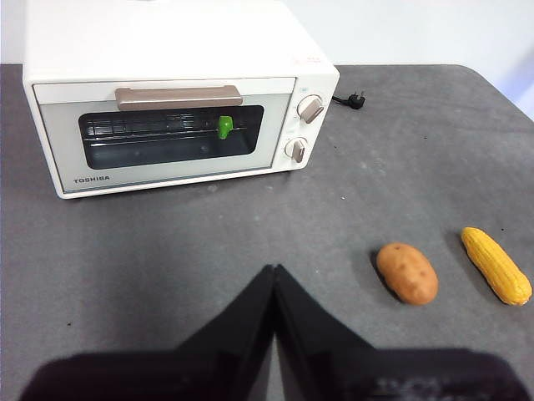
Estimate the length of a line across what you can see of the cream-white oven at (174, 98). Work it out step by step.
Physical span ≈ 35.1 cm
Opposite edges: (28, 98), (329, 98)
Span in pixels = 329 − 28 = 301 px
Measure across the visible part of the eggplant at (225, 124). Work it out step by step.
Physical span ≈ 3.2 cm
Opposite edges: (225, 115), (225, 138)
Span in pixels = 138 − 115 = 23 px
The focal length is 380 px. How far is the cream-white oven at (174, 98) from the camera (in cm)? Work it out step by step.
Depth = focal length × physical span ÷ span in pixels = 380 × 35.1 ÷ 301 = 44.3 cm
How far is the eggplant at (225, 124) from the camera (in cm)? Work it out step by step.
Depth = focal length × physical span ÷ span in pixels = 380 × 3.2 ÷ 23 = 52.9 cm
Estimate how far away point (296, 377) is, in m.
0.086
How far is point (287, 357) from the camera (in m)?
0.098
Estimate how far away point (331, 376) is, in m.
0.053
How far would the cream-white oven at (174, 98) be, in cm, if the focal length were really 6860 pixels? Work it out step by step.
Depth = focal length × physical span ÷ span in pixels = 6860 × 35.1 ÷ 301 = 800.0 cm
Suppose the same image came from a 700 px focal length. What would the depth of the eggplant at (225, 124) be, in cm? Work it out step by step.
Depth = focal length × physical span ÷ span in pixels = 700 × 3.2 ÷ 23 = 97.4 cm
